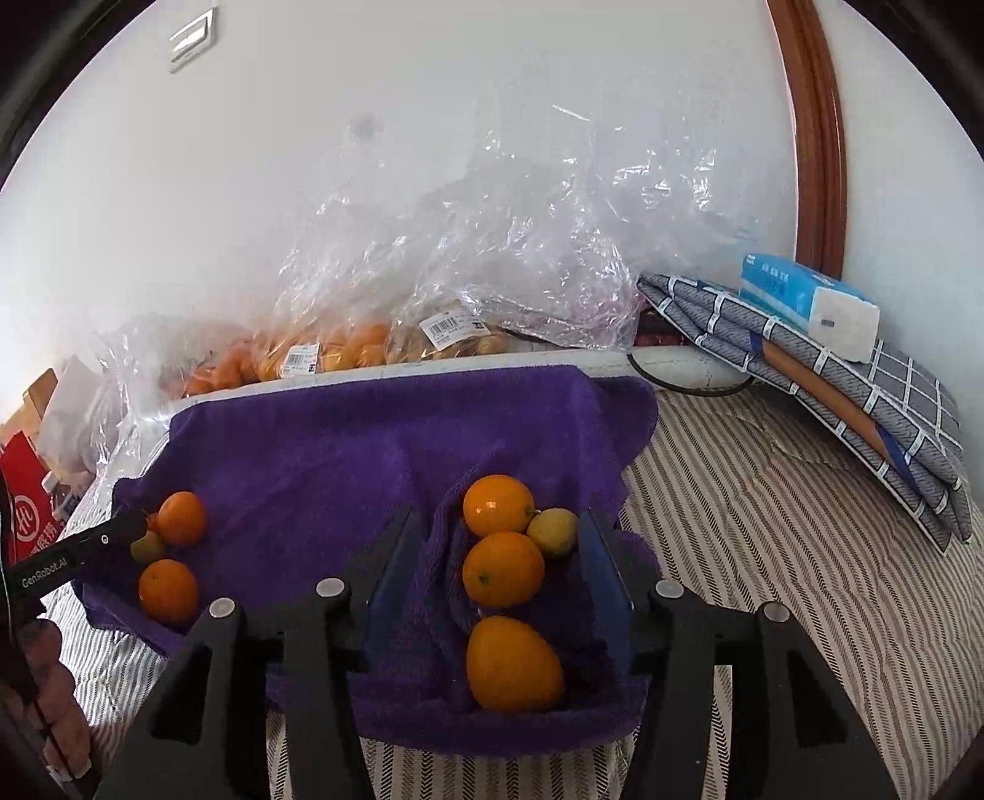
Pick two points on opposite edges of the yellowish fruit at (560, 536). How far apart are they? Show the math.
Real size: about 2.1 cm
Edge pixels: (541, 512), (572, 550)
Size in pixels = sqrt((572 - 541)^2 + (550 - 512)^2) = 49 px
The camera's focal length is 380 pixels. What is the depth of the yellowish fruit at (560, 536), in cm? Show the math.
Distance = focal length * real size / size in pixels = 380 * 2.1 / 49 = 16.3 cm
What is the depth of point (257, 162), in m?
0.298
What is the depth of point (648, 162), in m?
0.180
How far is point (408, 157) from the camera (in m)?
0.318
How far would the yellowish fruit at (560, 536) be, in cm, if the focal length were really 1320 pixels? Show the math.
Distance = focal length * real size / size in pixels = 1320 * 2.1 / 49 = 56.6 cm
